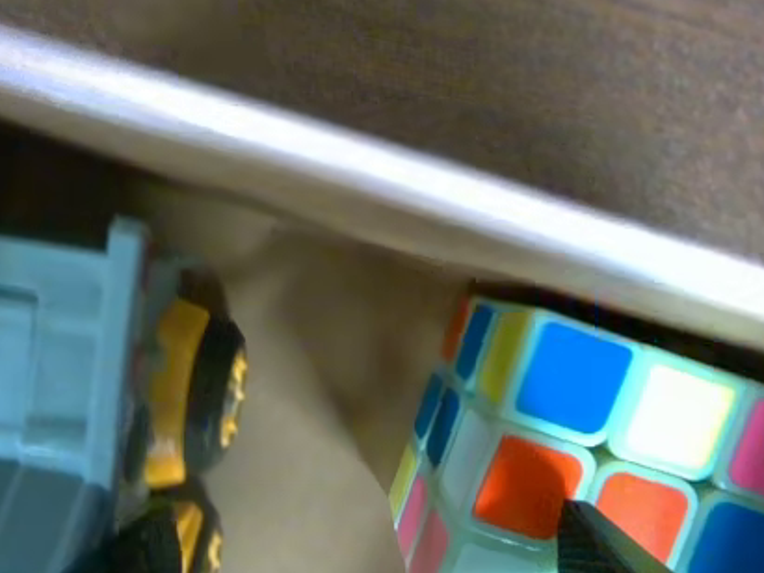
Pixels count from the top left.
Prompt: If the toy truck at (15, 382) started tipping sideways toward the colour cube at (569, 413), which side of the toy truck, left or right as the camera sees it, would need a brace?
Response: Right.

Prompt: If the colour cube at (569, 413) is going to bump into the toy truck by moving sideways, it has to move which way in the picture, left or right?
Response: Left.

